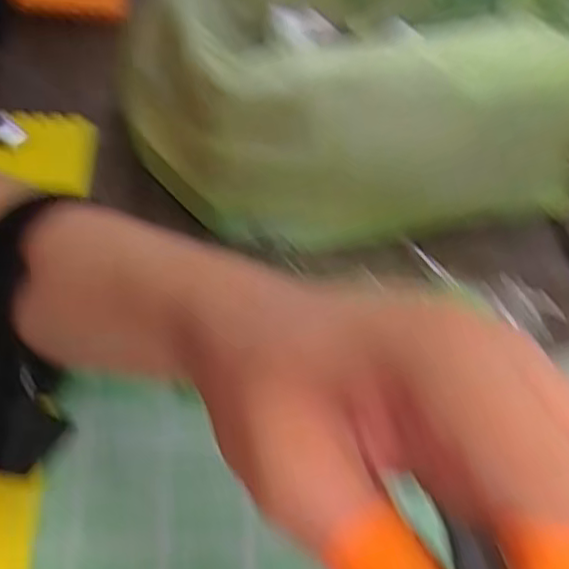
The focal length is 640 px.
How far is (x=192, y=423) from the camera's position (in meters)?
0.32

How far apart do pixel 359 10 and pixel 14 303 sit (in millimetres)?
329

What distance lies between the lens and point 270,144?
35.0 centimetres

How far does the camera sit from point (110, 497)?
0.994ft

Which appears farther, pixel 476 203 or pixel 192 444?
pixel 476 203

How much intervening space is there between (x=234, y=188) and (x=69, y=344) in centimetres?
16.5

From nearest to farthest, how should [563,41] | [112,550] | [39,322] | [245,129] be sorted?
[39,322] → [112,550] → [245,129] → [563,41]

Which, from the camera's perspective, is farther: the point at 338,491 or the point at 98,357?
the point at 98,357

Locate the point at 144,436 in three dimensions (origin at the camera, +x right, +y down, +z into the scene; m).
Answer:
(-0.068, 0.074, 0.316)

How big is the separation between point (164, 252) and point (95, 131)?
0.800 feet

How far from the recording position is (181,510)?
0.30m

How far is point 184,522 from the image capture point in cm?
30.2

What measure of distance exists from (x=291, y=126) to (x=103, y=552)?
0.739 feet

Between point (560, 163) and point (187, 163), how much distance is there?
0.785ft

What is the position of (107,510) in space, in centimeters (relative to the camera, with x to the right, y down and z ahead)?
(-8.1, 10.3, 30.0)

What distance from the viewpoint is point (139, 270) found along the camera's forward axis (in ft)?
0.75

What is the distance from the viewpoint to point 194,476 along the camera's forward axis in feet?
1.02

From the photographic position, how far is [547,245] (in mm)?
428

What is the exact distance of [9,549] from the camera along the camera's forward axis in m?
0.27

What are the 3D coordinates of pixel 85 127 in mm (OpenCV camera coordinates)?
(-134, -106, 429)

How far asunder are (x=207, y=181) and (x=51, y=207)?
139mm

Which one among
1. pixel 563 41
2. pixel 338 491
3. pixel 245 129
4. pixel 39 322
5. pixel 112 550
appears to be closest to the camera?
pixel 338 491
